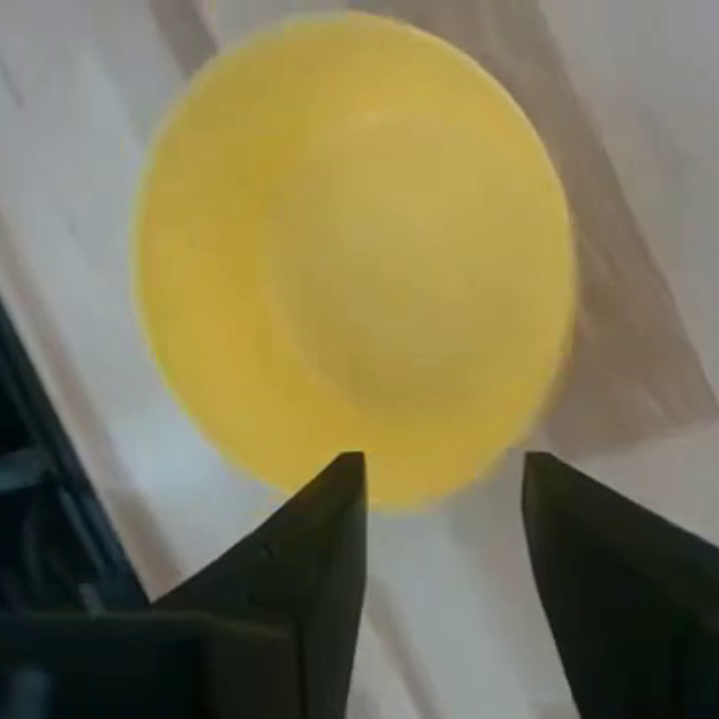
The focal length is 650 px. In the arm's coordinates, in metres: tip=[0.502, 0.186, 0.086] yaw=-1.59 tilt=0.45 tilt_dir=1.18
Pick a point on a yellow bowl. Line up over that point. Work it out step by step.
Yellow bowl: pixel (354, 254)
Where the gripper would land: (547, 372)
Offset right in the image ≈ -0.057 m
Offset up in the image ≈ 0.034 m
Image right, in the arm's axes = (cos(yaw), sin(yaw)) = (cos(-1.59), sin(-1.59)) = (-0.019, -1.000)
Image up, in the arm's axes = (-sin(yaw), cos(yaw)) = (1.000, -0.019)
Move = offset right × image right + offset up × image up = -0.057 × (-0.019, -1.000) + 0.034 × (1.000, -0.019) = (0.035, 0.056) m
Goal = tip + move = (0.502, 0.186) + (0.035, 0.056) = (0.537, 0.242) m
Distance to move = √(0.035² + 0.056²) = 0.066 m
Lined up already (within 0.02 m)? 0.066 ≥ 0.02, so no
